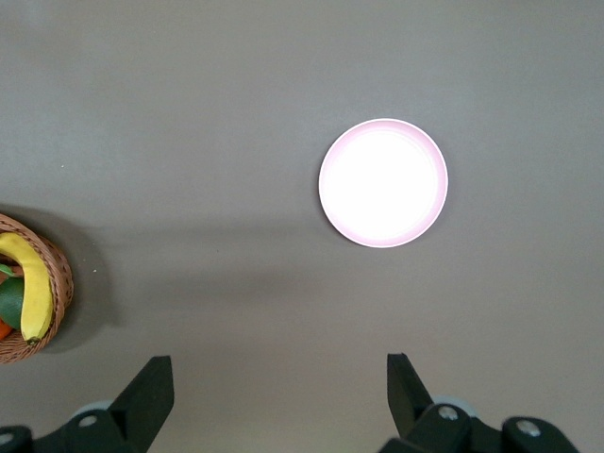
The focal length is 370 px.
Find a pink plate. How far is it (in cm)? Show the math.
Location: (382, 178)
Edge pixels: (337, 229), (429, 137)
Span in pixels = √((429 − 337)² + (229 − 137)²) = 130 px
True span ≈ 19.9 cm
Depth = focal length × true span / span in pixels = 370 × 19.9 / 130 = 56.6 cm
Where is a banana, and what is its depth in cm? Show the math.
Location: (36, 313)
Edge pixels: (16, 234), (43, 335)
Span in pixels = √((43 − 16)² + (335 − 234)²) = 105 px
True span ≈ 16.2 cm
Depth = focal length × true span / span in pixels = 370 × 16.2 / 105 = 57.1 cm
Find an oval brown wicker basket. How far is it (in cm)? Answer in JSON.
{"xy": [15, 348], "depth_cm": 57.6}
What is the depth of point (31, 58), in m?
0.572
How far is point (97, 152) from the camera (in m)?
0.589
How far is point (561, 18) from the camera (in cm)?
54.2
